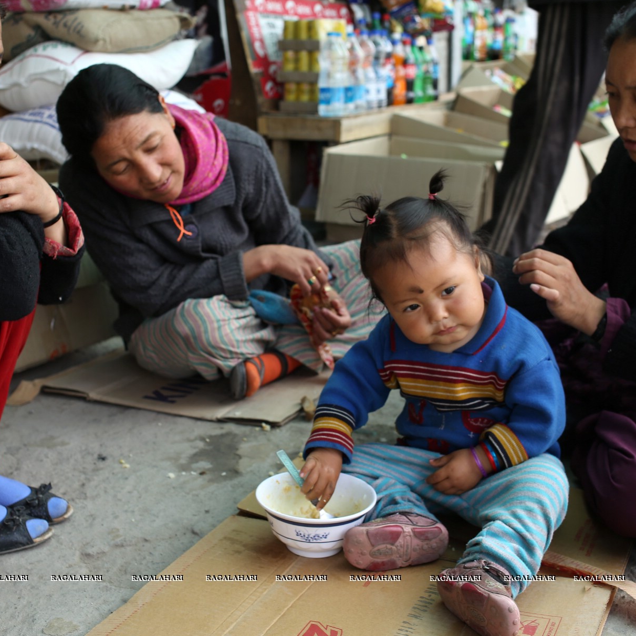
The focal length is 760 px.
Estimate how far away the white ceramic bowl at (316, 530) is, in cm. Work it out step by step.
Endpoints: (256, 498), (376, 498)
Physical size ~ 23.8 cm
Apparent size = 376 - 256 = 120 px
Depth = focal length * physical size / apparent size = 760 * 23.8 / 120 = 150.7 cm
